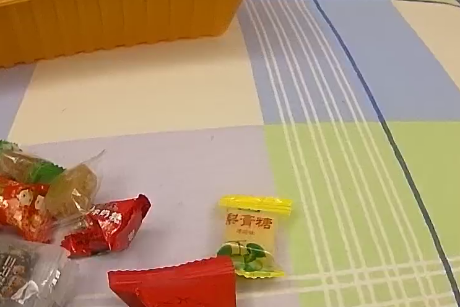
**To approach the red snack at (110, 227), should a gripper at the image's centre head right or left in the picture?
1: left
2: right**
1

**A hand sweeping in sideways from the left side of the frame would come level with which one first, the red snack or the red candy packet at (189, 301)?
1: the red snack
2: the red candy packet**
1

